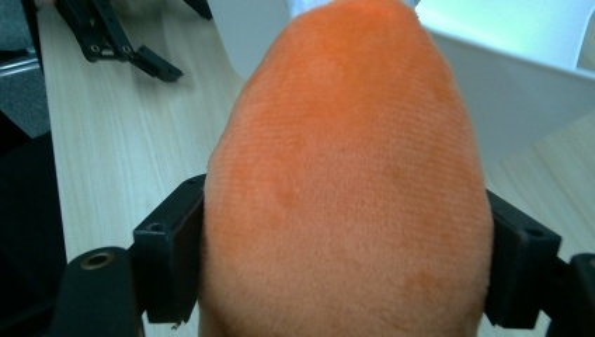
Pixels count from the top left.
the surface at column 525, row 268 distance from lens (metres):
0.066
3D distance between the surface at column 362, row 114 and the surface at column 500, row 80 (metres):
0.113
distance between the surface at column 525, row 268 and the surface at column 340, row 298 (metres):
0.042
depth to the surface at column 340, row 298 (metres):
0.060
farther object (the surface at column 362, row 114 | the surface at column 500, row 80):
surface at column 500, row 80
